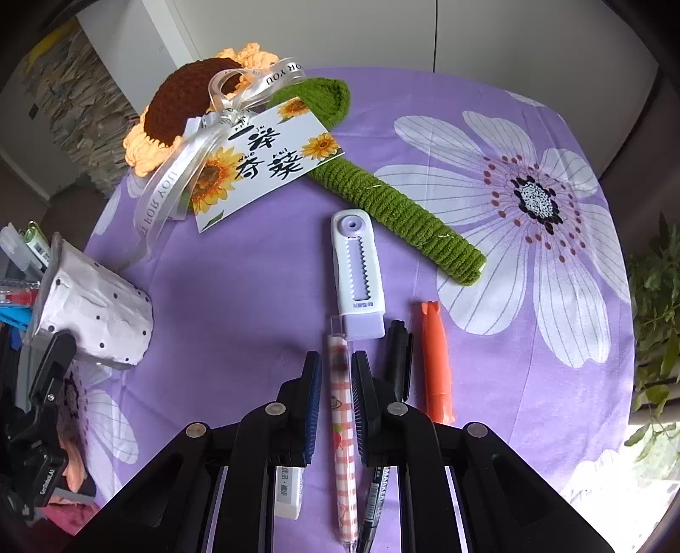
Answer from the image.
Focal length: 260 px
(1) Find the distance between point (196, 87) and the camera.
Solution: 169 millimetres from the camera.
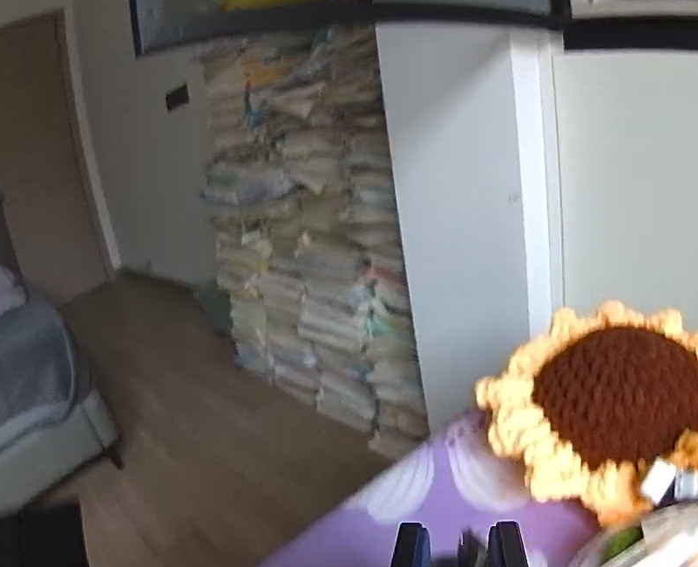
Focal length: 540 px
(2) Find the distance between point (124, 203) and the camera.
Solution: 3205 millimetres from the camera.
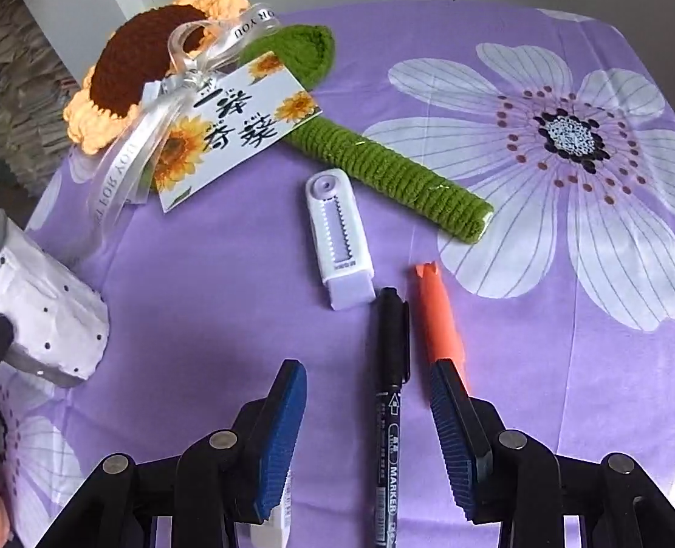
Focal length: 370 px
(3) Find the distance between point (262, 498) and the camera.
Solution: 70 millimetres from the camera.
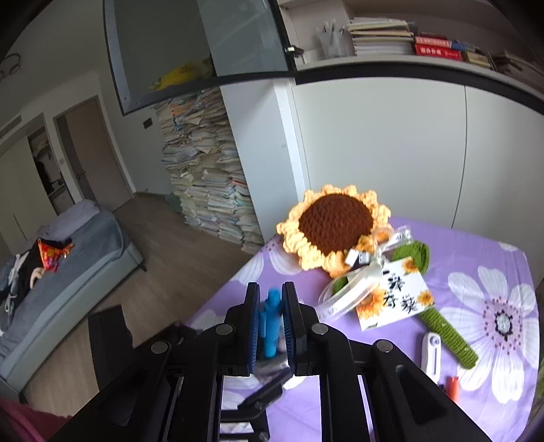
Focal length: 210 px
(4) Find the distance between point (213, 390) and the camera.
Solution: 47 millimetres from the camera.
